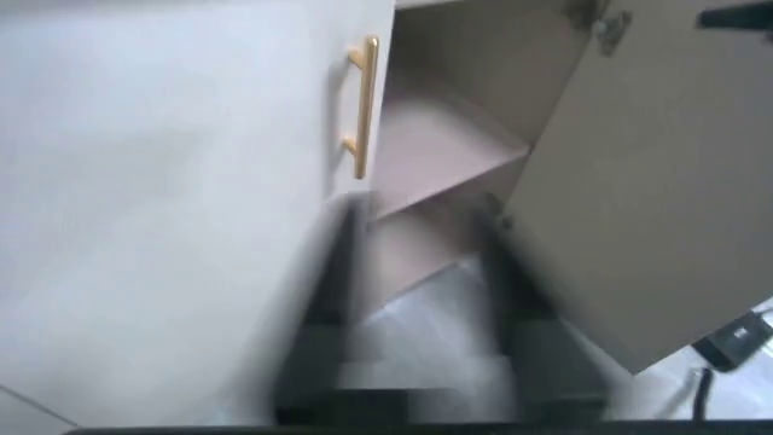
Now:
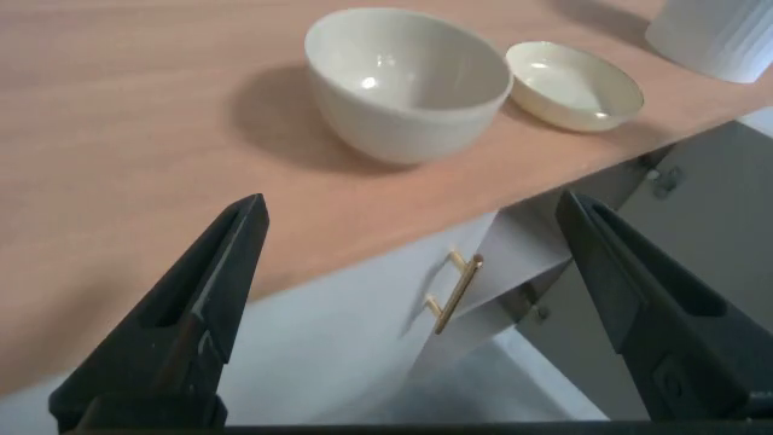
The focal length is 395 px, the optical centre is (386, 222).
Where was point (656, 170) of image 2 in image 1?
[602, 22]
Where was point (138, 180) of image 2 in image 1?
out of view
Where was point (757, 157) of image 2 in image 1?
out of view
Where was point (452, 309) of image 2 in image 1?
[364, 137]
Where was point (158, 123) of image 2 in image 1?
out of view
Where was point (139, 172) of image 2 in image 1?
out of view
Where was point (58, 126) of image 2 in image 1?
out of view
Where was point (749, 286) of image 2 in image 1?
[704, 134]
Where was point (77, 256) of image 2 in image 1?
out of view
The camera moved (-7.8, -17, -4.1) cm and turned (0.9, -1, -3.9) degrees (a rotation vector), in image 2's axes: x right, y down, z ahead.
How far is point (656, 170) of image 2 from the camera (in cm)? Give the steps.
Match in image 1: (602, 22)
Lens distortion: small
With the camera's turn undone = (602, 22) rotated by (-0.9, 1, 3.9) degrees = (622, 43)
Parallax in y = 43 - 170 = -127 px
Pixels from centre = 43 - 222 = -179 px
Depth = (focal length * move down - pixels from centre * move ahead) / parallax = (395 * (-17) - (-179) * (-4.1)) / (-127) = (-6715 - 733.9) / (-127) = -7448.9 / (-127) = 58.7 cm
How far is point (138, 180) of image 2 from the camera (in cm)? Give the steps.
Match in image 1: out of view, so can't triangulate
Estimated depth ≈ 23.4 cm
